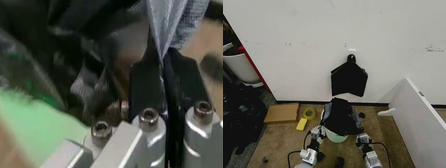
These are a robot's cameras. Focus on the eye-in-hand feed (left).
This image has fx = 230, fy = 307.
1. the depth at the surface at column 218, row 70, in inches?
18.8
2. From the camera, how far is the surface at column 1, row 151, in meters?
0.414
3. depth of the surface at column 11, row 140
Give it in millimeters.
425
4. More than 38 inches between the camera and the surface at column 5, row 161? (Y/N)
N
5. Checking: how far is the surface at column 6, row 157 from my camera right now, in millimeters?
410
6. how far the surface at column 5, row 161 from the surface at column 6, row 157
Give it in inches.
0.2
